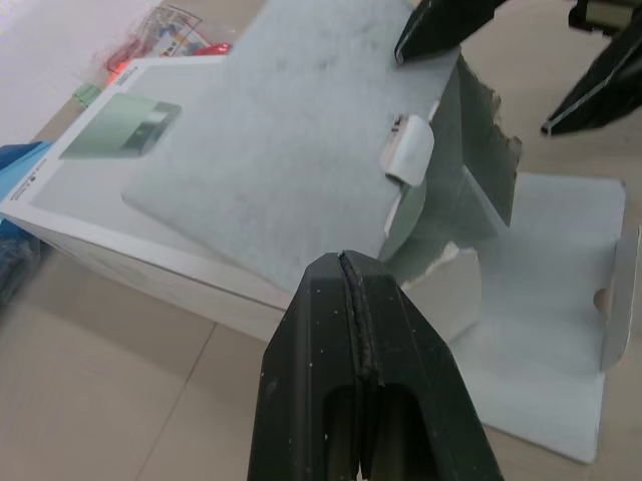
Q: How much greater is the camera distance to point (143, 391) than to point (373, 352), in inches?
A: Just about 6.6 inches.
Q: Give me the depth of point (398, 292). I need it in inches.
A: Looks like 2.8 inches.
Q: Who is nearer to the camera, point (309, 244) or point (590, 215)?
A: That's point (309, 244).
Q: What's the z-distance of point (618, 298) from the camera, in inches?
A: It's about 6.9 inches away.
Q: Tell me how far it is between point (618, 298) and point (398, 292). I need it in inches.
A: ~6.3 inches
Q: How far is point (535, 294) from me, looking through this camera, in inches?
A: Around 7.4 inches.
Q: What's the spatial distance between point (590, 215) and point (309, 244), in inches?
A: Close to 6.3 inches.
